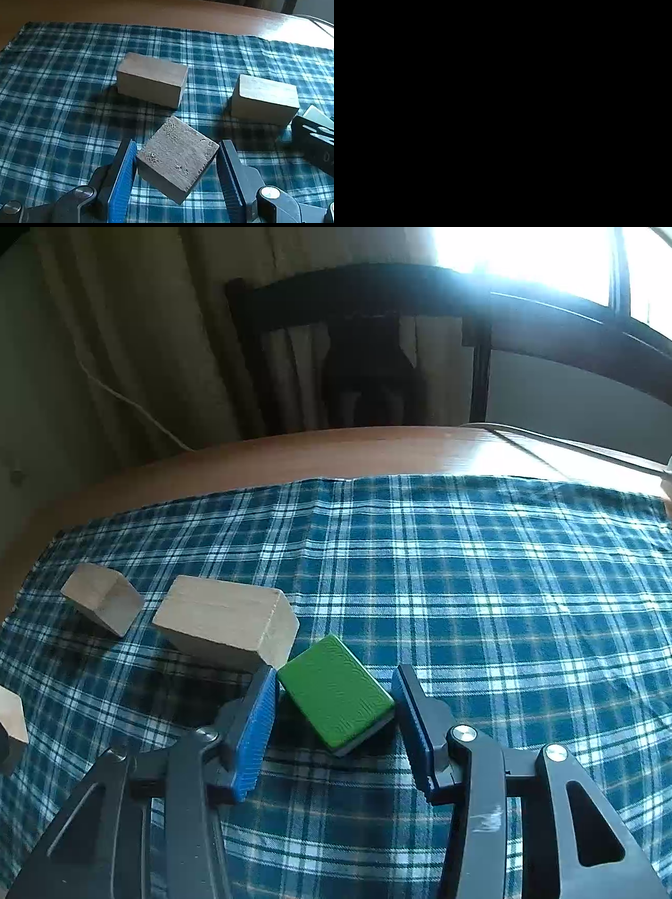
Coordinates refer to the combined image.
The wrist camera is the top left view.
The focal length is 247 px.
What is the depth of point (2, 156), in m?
0.17
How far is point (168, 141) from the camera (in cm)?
11.5
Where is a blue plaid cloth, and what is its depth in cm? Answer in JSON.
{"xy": [94, 58], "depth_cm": 26.5}
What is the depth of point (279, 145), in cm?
20.4
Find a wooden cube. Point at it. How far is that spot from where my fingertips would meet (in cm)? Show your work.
Where the fingertips would meet: at (174, 145), depth ~ 13.1 cm
Wooden cube: at (178, 159), depth ~ 10.9 cm
Ahead = object depth - fingertip depth = 10.9 - 13.1 = -2.2 cm
Right of the fingertips ~ 0.2 cm
Down from the fingertips ~ 0.1 cm
Straight-line distance = sqrt(ahead**2 + right**2 + down**2) = sqrt((-2.2)**2 + 0.2**2 + 0.1**2) = 2.2 cm
